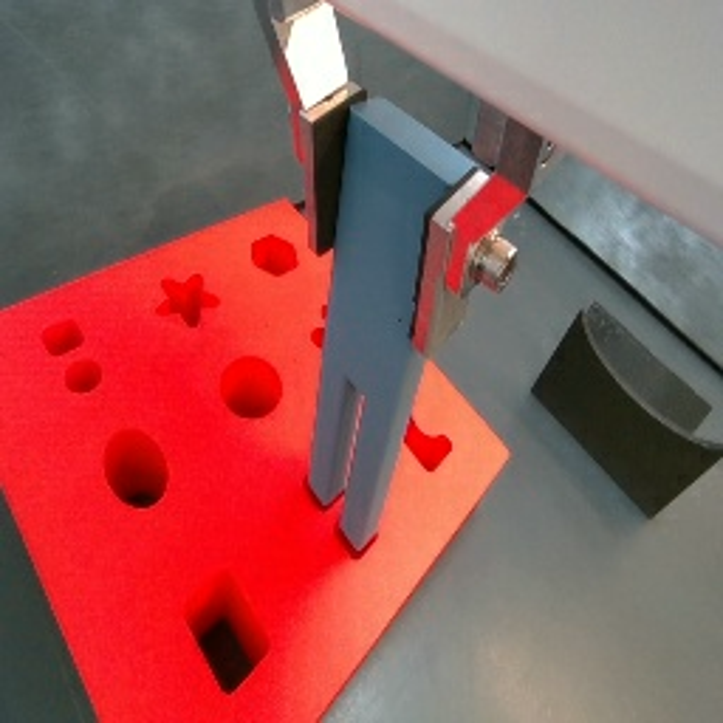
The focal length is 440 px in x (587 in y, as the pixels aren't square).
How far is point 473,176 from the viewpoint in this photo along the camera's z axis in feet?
0.370

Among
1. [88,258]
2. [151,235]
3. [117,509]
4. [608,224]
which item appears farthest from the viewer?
[608,224]

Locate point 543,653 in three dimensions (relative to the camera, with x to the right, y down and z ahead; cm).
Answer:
(11.6, 13.2, 26.6)

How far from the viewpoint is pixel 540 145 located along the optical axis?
8.6 cm

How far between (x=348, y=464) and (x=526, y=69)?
0.164m

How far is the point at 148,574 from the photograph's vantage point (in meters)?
0.190

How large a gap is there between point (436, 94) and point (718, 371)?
405 mm

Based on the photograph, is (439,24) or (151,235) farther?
(151,235)

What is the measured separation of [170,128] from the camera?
13.99 inches

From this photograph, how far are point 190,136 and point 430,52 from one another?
13.37 inches

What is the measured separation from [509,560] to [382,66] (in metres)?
0.398

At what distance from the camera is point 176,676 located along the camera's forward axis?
0.173 meters

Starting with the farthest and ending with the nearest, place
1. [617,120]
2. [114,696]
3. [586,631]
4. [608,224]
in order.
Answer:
[608,224] → [586,631] → [114,696] → [617,120]

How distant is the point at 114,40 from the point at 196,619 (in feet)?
1.024

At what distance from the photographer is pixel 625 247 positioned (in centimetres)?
52.8

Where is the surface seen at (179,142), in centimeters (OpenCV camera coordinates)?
(-14.3, -13.7, 36.1)

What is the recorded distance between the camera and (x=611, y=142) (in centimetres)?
6.5

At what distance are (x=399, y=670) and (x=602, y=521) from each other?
19.0 centimetres

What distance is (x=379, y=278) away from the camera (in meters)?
0.141

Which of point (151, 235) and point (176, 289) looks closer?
point (176, 289)

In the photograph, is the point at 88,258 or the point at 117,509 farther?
the point at 88,258

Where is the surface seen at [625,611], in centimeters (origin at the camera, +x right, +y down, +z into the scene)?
(18.4, 12.5, 29.6)

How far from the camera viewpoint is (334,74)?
130 millimetres
